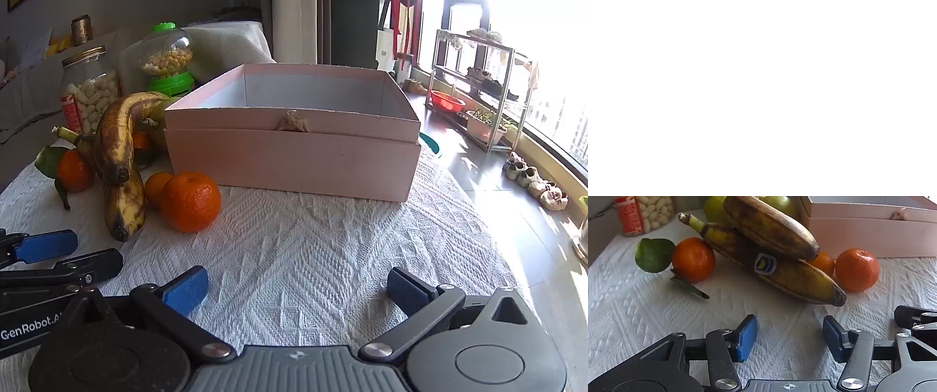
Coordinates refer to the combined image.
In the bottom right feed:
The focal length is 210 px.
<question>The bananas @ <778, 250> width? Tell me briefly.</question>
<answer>It's about 33 millimeters across.</answer>
